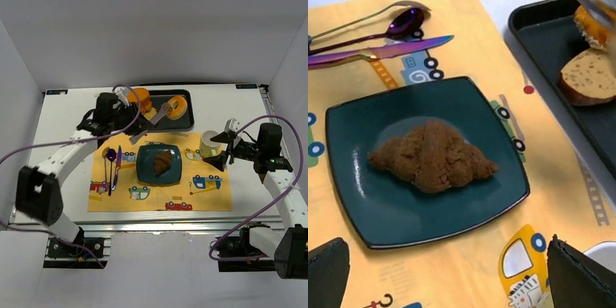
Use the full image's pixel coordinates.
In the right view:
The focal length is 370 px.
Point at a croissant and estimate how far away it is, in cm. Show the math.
Location: (432, 157)
Endpoints: (419, 189), (452, 126)
Apparent size = √((452 - 419)² + (189 - 126)²) = 71 px
Physical size ≈ 6.7 cm
Distance = focal length · physical size / apparent size = 370 · 6.7 / 71 = 34.9 cm
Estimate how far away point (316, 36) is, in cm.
46.6
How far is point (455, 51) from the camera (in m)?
0.474
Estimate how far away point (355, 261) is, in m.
0.343
